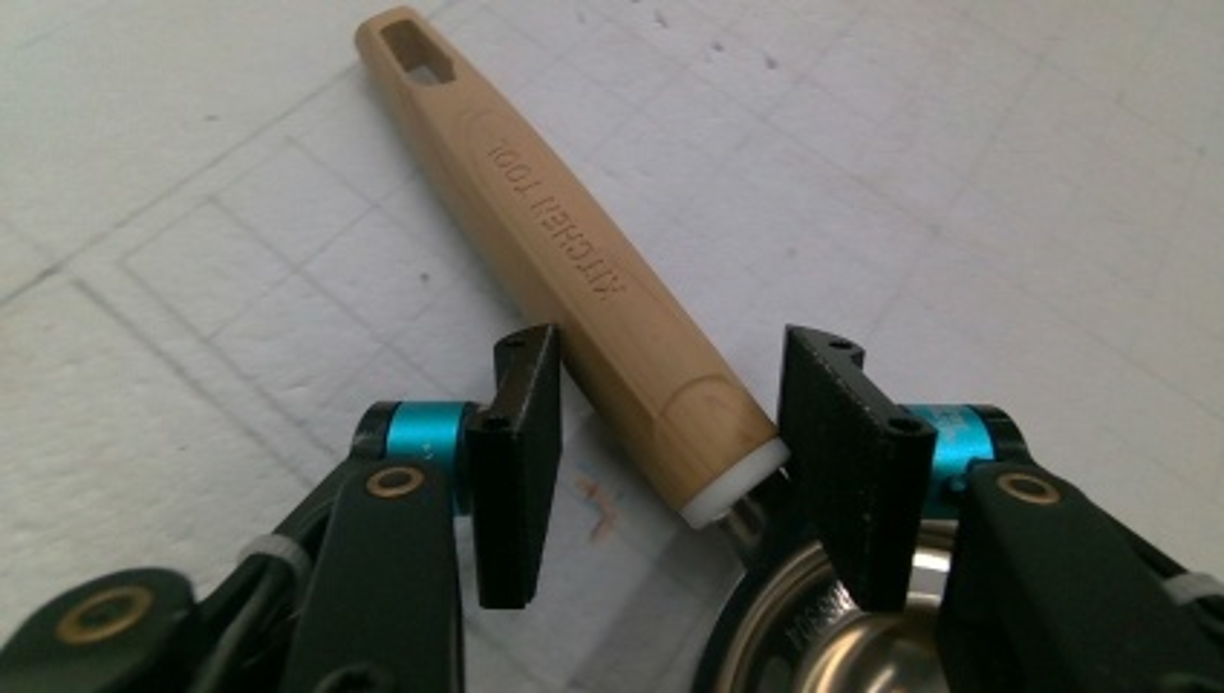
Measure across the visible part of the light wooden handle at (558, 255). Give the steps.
Real size ≈ 1.9 cm
Opposite edges: (511, 291), (608, 218)
Apparent size = √((608 − 511)² + (291 − 218)²) = 121 px
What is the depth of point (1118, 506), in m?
0.12
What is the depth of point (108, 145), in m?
0.12
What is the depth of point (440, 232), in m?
0.12
